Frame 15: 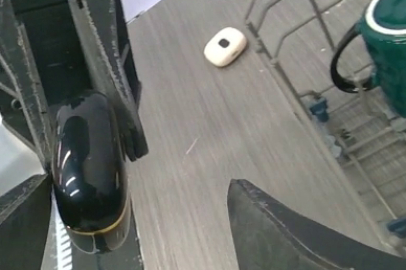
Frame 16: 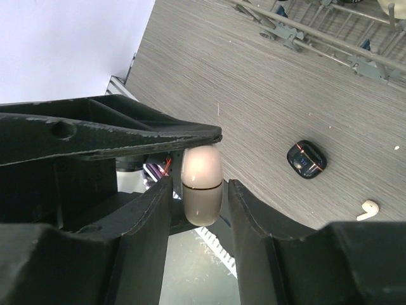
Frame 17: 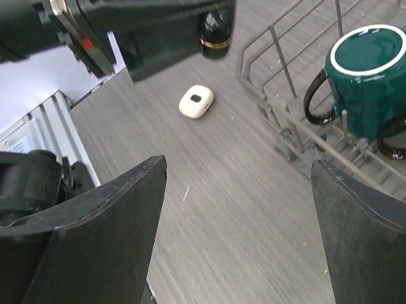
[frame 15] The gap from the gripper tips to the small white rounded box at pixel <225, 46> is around 40.9 cm.
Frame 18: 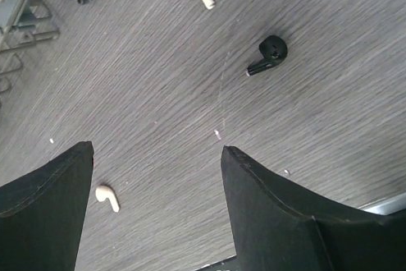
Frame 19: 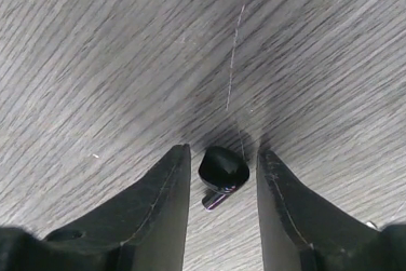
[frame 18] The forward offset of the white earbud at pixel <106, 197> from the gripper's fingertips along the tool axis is 6.2 cm.
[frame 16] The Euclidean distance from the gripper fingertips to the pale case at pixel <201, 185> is 2.5 cm.
